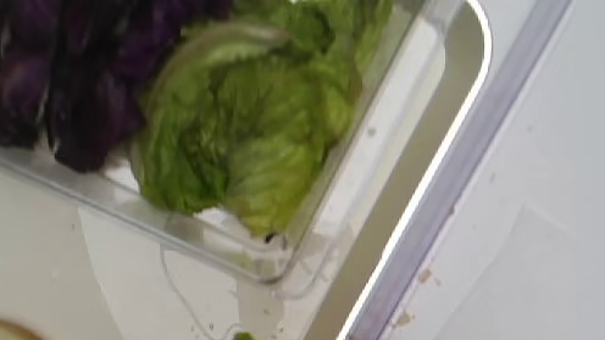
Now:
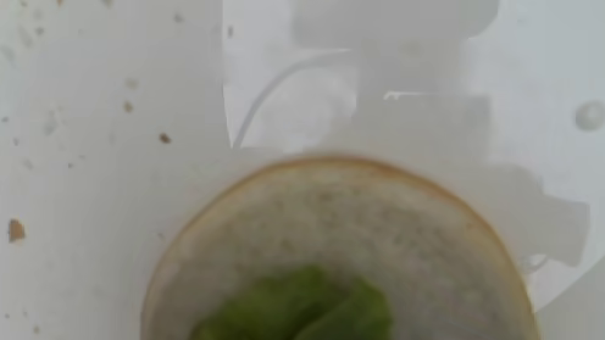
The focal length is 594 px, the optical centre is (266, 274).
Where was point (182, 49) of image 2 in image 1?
out of view
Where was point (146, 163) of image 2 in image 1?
out of view
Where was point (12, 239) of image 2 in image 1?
out of view
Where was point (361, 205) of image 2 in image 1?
out of view
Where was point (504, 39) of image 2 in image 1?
[3, 253]
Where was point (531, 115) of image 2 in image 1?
[28, 281]
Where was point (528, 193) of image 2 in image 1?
[43, 314]
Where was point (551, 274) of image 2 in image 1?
out of view
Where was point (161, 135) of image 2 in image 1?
out of view
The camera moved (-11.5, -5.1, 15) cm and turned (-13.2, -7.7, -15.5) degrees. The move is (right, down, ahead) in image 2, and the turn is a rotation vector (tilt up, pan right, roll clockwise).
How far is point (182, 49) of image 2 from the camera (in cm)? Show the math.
In image 1: out of view, so can't triangulate
Depth ≈ 13.3 cm
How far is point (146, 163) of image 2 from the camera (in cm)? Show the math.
In image 1: out of view, so can't triangulate
Depth ≈ 14.4 cm
